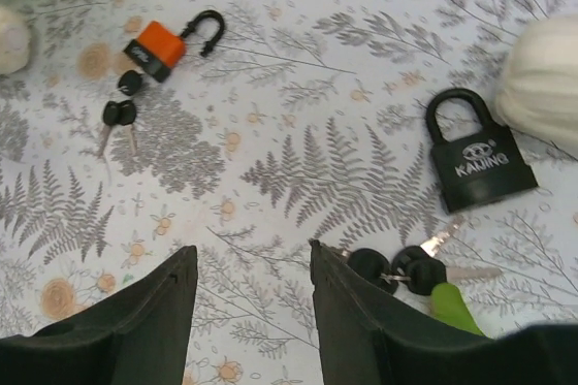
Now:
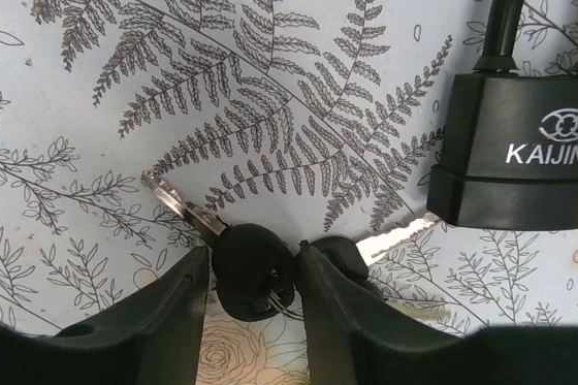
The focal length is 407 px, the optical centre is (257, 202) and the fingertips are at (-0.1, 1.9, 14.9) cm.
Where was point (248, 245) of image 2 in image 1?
[363, 257]
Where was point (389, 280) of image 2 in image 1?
[454, 265]
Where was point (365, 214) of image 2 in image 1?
[421, 231]
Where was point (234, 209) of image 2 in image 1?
[354, 246]
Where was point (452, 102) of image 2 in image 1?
[432, 165]
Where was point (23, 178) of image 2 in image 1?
[263, 256]
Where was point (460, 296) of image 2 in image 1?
[510, 266]
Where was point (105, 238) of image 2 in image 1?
[300, 277]
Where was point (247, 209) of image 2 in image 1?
[359, 244]
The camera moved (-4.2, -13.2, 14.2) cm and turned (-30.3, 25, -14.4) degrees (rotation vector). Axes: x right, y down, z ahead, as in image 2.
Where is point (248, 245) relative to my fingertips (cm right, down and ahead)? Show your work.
Same point in image 1: (363, 257)
Lens distortion: small
With the camera's turn undone = (363, 257) rotated by (30.3, -25, 14.4) degrees = (192, 35)
Parallax in y = 35 - 245 = -210 px
Pixels from centre = 35 - 202 = -167 px
Depth = (focal length * move down - pixels from centre * move ahead) / parallax = (407 * (-13.2) - (-167) * 14.2) / (-210) = (-5372.4 - (-2371.4)) / (-210) = -3001 / (-210) = 14.3 cm
Right of the camera = (x - centre x) * depth / focal length = (248 - 257) * 14.3 / 407 = -0.3 cm
Down from the camera = (y - centre y) * depth / focal length = (245 - 202) * 14.3 / 407 = 1.5 cm
Offset = (right, down, depth) - fingertips = (-0.3, 1.5, 14.3) - (-0.1, 1.9, 14.9) = (-0.2, -0.4, -0.6) cm
Would closing now pinch that exact spot? yes
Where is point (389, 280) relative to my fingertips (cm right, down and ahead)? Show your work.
Same point in image 1: (454, 265)
Lens distortion: small
With the camera's turn undone = (454, 265) rotated by (30.3, -25, 14.4) degrees = (271, 69)
Parallax in y = 69 - 280 = -211 px
Pixels from centre = 69 - 202 = -133 px
Depth = (focal length * move down - pixels from centre * move ahead) / parallax = (407 * (-13.2) - (-133) * 14.2) / (-211) = (-5372.4 - (-1888.6)) / (-211) = -3483.8 / (-211) = 16.5 cm
Right of the camera = (x - centre x) * depth / focal length = (389 - 257) * 16.5 / 407 = 5.4 cm
Down from the camera = (y - centre y) * depth / focal length = (280 - 202) * 16.5 / 407 = 3.2 cm
Offset = (right, down, depth) - fingertips = (5.4, 3.2, 16.5) - (-0.1, 1.9, 14.9) = (5.5, 1.3, 1.6) cm
Would closing now pinch that exact spot? no
